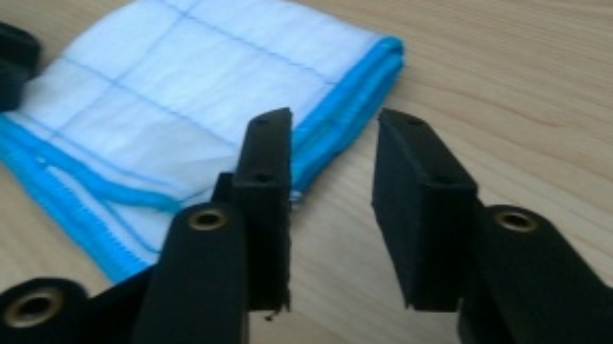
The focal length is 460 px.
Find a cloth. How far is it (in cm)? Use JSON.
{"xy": [191, 106], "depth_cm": 18.9}
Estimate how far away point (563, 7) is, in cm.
22.8
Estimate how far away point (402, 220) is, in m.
0.083
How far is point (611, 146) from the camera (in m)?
0.173
